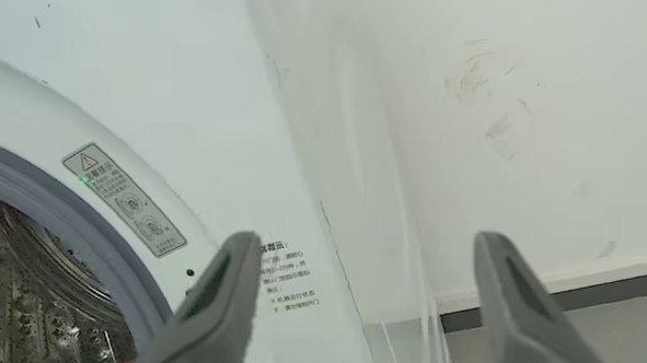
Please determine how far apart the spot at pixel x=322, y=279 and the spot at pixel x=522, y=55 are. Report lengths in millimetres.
658 millimeters
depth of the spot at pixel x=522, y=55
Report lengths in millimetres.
841 millimeters
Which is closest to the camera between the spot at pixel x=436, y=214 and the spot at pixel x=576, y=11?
the spot at pixel x=576, y=11
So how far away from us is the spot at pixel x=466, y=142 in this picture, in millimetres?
904 millimeters
